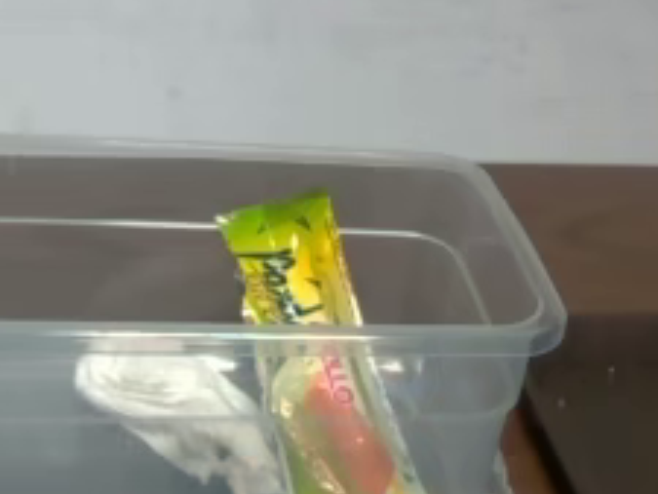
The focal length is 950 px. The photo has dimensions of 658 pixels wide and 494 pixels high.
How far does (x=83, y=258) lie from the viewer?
0.38 metres

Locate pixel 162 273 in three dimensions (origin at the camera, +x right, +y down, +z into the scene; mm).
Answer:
(-66, 11, 383)

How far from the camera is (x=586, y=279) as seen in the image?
51.0 centimetres

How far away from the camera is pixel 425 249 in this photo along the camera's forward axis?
375 mm

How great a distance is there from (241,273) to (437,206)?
0.08 metres

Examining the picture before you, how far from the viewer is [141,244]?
377 millimetres

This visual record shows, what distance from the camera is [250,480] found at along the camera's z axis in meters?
0.28

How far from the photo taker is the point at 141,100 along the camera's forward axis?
23.20 inches

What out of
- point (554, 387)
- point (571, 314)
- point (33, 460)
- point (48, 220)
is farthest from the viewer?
point (571, 314)

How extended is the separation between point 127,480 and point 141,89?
1.166ft

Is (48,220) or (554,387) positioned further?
(554,387)

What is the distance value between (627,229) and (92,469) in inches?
15.56

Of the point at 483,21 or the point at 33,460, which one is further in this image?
the point at 483,21

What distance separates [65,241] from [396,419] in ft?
0.54

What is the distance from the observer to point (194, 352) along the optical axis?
25.5 cm

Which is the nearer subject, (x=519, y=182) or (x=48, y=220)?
(x=48, y=220)

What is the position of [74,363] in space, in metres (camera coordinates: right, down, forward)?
(-0.068, 0.031, 0.254)

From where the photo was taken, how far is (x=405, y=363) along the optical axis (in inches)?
10.51

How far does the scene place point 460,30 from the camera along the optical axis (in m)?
0.60

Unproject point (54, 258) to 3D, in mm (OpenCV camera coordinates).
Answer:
(-108, 5, 378)

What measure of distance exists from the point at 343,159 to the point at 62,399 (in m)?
0.15

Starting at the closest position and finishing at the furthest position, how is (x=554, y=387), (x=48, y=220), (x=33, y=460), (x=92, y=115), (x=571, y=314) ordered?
(x=33, y=460) → (x=48, y=220) → (x=554, y=387) → (x=571, y=314) → (x=92, y=115)

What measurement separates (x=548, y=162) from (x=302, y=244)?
34.6cm
